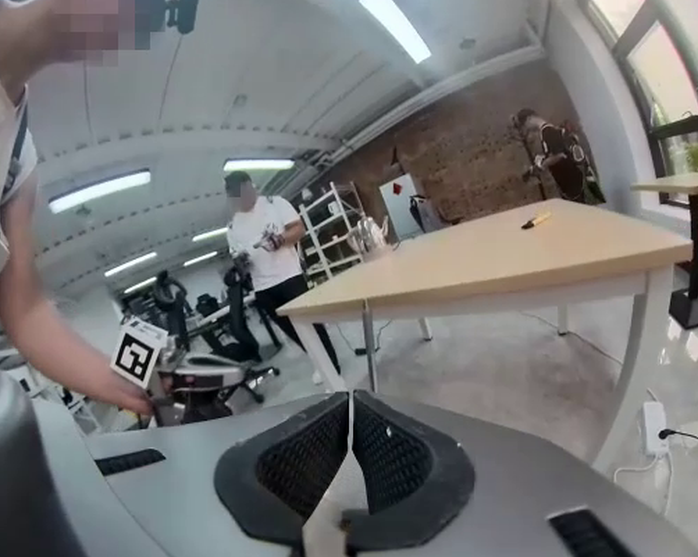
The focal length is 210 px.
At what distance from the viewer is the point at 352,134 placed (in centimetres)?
312.3

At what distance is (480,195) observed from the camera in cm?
253.5

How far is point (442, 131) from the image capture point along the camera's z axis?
8.170ft

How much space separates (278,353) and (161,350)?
2105 mm

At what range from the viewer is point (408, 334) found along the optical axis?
154.0 centimetres

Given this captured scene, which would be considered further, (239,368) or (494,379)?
(494,379)

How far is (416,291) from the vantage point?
0.338m

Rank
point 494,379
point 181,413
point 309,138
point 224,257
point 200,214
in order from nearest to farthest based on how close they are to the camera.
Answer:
point 181,413
point 494,379
point 309,138
point 200,214
point 224,257

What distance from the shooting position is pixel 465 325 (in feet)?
4.339

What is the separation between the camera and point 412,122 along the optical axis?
267.4 cm

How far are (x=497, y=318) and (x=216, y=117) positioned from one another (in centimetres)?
312.6

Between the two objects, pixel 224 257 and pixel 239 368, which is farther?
pixel 224 257

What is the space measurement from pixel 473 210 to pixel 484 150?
32.45 inches

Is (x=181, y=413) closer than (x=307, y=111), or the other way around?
(x=181, y=413)

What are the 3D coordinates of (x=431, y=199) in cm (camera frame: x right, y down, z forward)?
(123.5, -119.9, 296.9)

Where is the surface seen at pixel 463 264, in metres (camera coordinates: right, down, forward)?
(0.206, -0.027, 0.353)

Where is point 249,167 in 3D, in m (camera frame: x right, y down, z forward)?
(-1.280, -1.460, 2.436)

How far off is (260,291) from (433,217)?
1.986 metres

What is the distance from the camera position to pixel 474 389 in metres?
0.806

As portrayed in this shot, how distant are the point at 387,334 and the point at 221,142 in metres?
2.703

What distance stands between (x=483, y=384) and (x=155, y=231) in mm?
5097

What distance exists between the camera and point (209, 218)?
3959 mm

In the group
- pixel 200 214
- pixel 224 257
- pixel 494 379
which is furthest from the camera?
pixel 224 257
